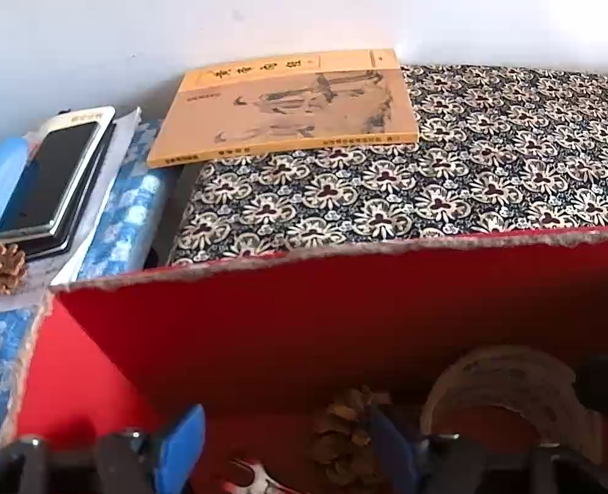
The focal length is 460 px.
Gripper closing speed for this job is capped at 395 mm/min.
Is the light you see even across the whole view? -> No, the upper background is bright while the lower part of the view is in shadow.
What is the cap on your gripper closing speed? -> 395 mm/min
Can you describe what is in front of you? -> I see an open box with a red interior holding a pine cone, a roll of tape and a partly hidden red and white item. Behind it, a yellow book rests on a dark floral-patterned surface. On the left are phone-like devices and a blue patterned item.
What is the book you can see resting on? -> The book is resting on a surface with a dark and cream floral pattern.
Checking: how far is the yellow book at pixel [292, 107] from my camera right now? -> About 43.3 cm
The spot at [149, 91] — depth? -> About 54.5 cm
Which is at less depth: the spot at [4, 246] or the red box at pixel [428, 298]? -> The red box at pixel [428, 298]
